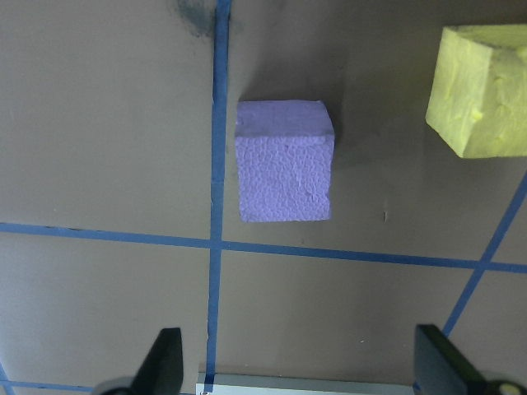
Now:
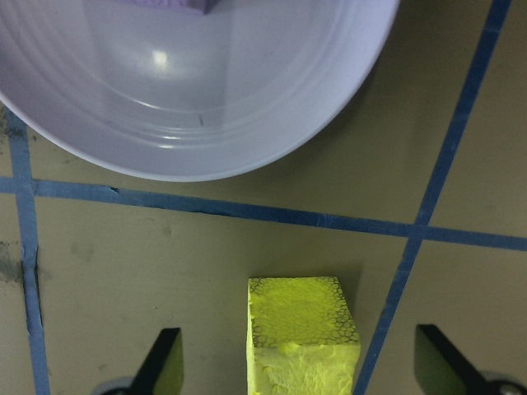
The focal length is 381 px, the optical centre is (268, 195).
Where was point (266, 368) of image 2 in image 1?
[497, 79]
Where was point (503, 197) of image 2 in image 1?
out of view
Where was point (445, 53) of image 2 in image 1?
out of view
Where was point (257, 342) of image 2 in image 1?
[493, 46]
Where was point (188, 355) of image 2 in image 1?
[363, 129]
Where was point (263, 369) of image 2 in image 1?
[494, 81]
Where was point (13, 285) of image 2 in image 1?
[204, 40]
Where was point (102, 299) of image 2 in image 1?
[289, 57]
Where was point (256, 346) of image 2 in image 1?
[494, 48]
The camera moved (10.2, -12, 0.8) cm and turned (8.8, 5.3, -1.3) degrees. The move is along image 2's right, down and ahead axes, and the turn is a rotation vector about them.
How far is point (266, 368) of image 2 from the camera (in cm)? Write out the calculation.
Same point in image 1: (497, 79)
Lens distortion: small
Without the rotation = (497, 79) rotated by (-8.8, -5.3, 1.3) degrees = (447, 149)
Parallax in y = 149 - 368 = -219 px
Pixels from centre = 149 - 195 = -46 px
Depth = (focal length × move down - pixels from centre × move ahead) / parallax = (381 × (-12) - (-46) × 0.8) / (-219) = (-4572 - (-36.8)) / (-219) = -4535.2 / (-219) = 20.7 cm
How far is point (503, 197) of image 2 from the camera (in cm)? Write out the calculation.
Same point in image 1: out of view, so can't triangulate
Estimated depth ≈ 24.0 cm
